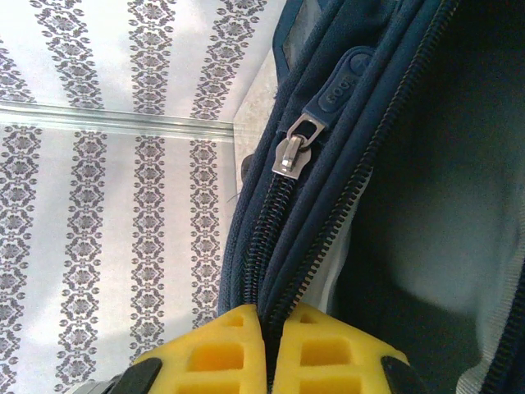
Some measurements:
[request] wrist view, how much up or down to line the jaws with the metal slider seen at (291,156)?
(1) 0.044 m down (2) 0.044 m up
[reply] (2) 0.044 m up
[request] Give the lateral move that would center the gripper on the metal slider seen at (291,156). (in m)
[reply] 0.007 m right
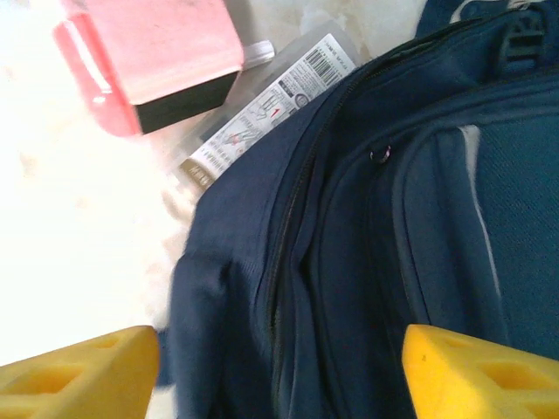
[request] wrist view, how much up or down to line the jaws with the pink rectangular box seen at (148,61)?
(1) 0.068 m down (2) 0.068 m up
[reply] (2) 0.068 m up
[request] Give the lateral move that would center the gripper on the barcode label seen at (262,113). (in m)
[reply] 0.009 m left
